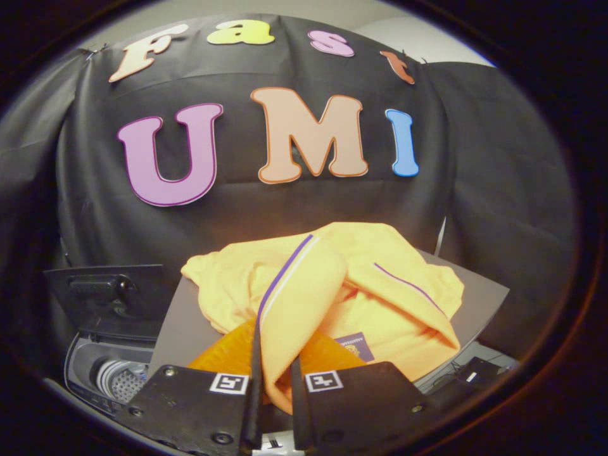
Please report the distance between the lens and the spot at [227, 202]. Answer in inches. 19.5in
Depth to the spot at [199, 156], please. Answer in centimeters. 43.5cm
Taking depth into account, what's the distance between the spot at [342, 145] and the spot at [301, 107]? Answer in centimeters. 16.3cm
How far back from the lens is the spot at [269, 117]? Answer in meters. 0.435m
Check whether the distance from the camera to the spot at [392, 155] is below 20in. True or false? false
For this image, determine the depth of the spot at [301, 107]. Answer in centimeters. 45.3cm
